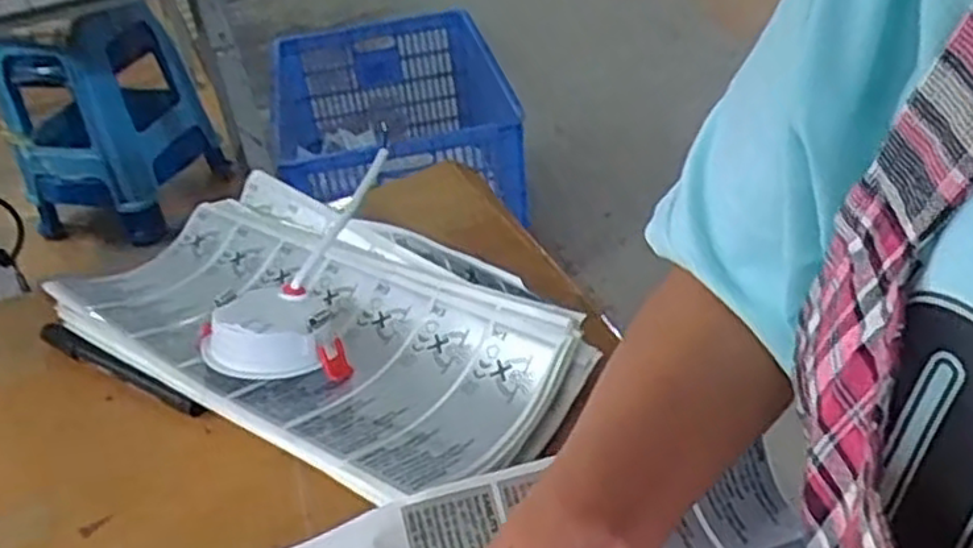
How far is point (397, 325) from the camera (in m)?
0.475
